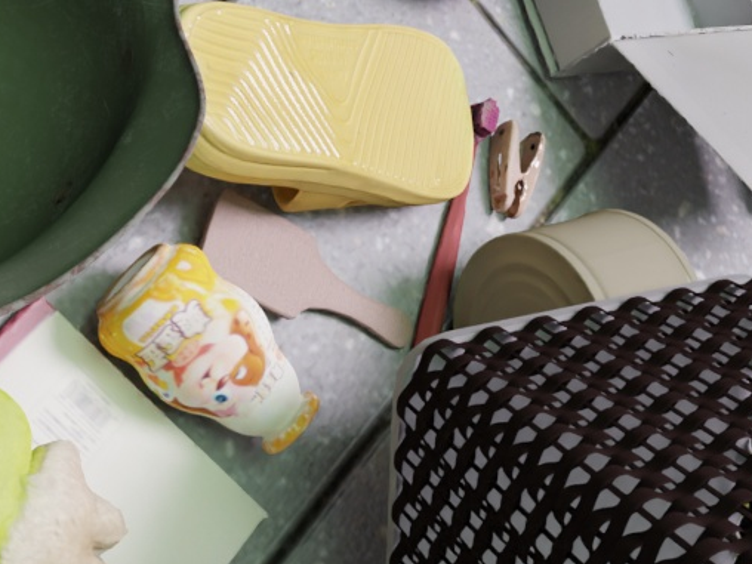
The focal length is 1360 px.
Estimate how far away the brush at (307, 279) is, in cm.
71.1
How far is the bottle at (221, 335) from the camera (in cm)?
63.5
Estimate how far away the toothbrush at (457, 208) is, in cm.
77.8
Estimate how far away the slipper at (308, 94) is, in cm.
69.8
